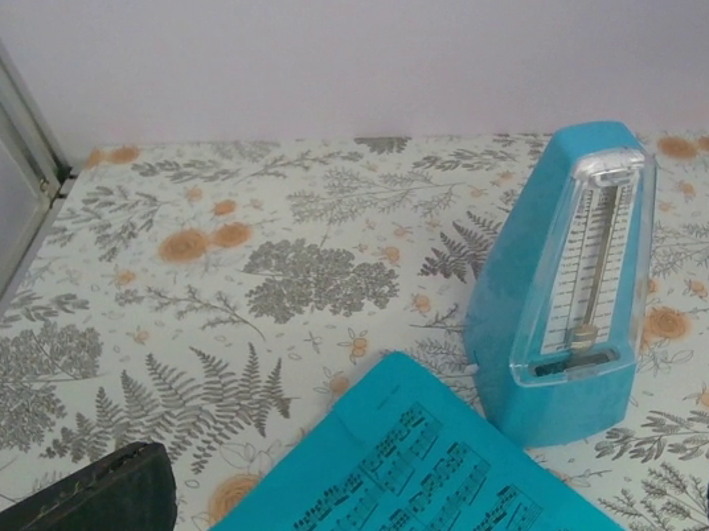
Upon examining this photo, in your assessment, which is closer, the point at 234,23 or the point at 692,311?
the point at 692,311

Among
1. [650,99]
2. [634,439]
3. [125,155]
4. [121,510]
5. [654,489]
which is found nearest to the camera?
[121,510]

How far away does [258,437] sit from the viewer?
0.384 metres

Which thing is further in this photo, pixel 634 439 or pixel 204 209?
pixel 204 209

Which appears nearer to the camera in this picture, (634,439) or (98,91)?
(634,439)

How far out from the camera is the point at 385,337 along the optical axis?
16.93 inches

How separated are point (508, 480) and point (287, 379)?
16.6cm

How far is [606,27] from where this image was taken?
506mm

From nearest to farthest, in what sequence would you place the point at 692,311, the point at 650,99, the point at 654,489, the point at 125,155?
the point at 654,489
the point at 692,311
the point at 650,99
the point at 125,155

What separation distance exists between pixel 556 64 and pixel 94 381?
0.480 metres

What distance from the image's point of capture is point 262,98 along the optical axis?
0.580 metres

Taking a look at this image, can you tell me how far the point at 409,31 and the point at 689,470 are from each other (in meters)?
0.424

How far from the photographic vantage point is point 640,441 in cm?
35.4

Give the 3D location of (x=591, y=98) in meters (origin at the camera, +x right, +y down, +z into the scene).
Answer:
(0.244, -0.172, 0.561)

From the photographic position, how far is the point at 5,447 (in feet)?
1.306

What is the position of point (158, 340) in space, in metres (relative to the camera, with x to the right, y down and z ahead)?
(-0.144, 0.056, 0.447)

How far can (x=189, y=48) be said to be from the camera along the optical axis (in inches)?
21.41

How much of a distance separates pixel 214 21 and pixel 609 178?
0.403 metres

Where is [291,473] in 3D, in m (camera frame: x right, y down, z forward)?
(-0.038, 0.129, 0.362)

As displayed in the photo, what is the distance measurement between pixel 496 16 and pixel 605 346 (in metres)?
0.331

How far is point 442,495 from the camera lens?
0.343 meters

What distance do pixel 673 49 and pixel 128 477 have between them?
1.965 feet

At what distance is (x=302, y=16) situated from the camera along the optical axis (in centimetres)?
51.7
